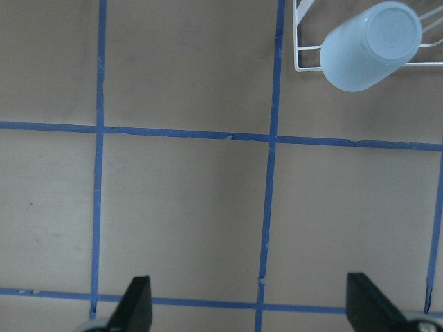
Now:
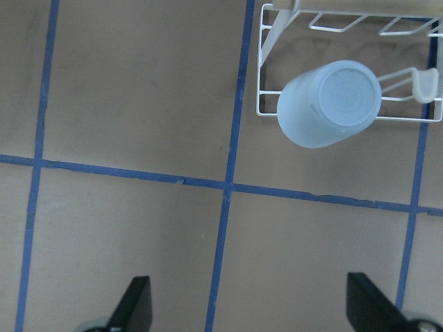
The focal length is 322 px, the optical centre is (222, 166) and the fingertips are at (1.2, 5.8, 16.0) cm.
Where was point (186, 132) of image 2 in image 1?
[231, 92]
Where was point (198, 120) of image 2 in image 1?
[241, 80]
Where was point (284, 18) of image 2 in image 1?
out of view
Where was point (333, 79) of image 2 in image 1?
[379, 19]
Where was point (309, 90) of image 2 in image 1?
[357, 30]
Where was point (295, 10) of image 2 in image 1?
out of view
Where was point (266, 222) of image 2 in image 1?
[309, 169]
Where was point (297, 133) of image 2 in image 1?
[343, 75]
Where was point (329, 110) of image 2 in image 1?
[376, 46]
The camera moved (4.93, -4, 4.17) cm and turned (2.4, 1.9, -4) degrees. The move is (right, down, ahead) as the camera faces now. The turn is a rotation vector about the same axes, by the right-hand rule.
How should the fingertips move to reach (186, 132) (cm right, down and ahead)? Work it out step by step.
Match in image 1: (231, 92)
Lens distortion: small
Without the rotation = (231, 92) rotated by (-2.4, -1.9, 4) degrees = (225, 107)
Shift in x = 225 - 186 = 39 px
Pixels from centre = 225 - 222 = 3 px
Depth = (focal length * move right - pixels from centre * move ahead) / shift = (322 * 4.93 - 3 * 4.17) / 39 = (1587.46 - 12.51) / 39 = 1574.95 / 39 = 40.4 cm
Right of the camera = (x - centre x) * depth / focal length = (186 - 222) * 40.4 / 322 = -4.5 cm
Down from the camera = (y - centre y) * depth / focal length = (132 - 166) * 40.4 / 322 = -4.3 cm
Offset = (right, down, depth) - fingertips = (-4.5, -4.3, 40.4) - (1.2, 5.8, 16.0) = (-5.7, -10.1, 24.4) cm
Between the fingers? no
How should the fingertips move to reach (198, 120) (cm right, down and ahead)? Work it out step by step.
Match in image 1: (241, 80)
Lens distortion: small
Without the rotation = (241, 80) rotated by (-2.4, -1.9, 4) degrees = (236, 96)
Shift in x = 236 - 198 = 38 px
Pixels from centre = 236 - 222 = 14 px
Depth = (focal length * move right - pixels from centre * move ahead) / shift = (322 * 4.93 - 14 * 4.17) / 38 = (1587.46 - 58.38) / 38 = 1529.08 / 38 = 40.2 cm
Right of the camera = (x - centre x) * depth / focal length = (198 - 222) * 40.2 / 322 = -3.0 cm
Down from the camera = (y - centre y) * depth / focal length = (120 - 166) * 40.2 / 322 = -5.7 cm
Offset = (right, down, depth) - fingertips = (-3.0, -5.7, 40.2) - (1.2, 5.8, 16.0) = (-4.2, -11.5, 24.2) cm
Between the fingers? no
